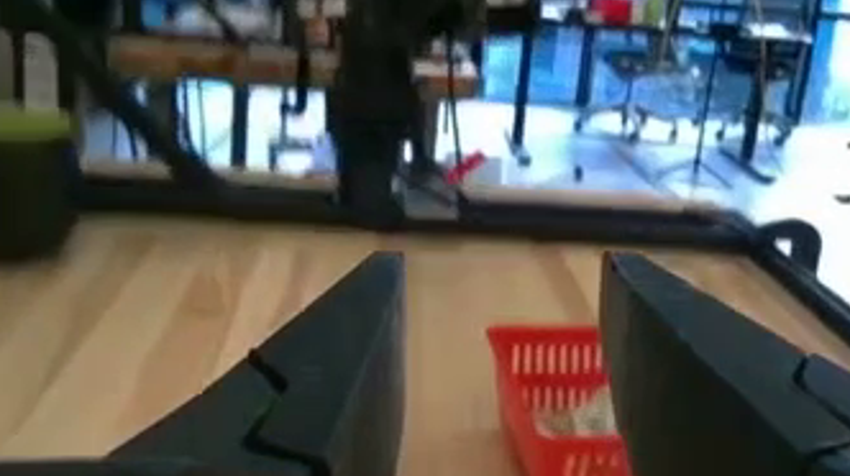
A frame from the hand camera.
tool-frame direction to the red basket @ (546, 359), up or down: Down
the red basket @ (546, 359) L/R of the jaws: Right
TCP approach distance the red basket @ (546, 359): 31 centimeters
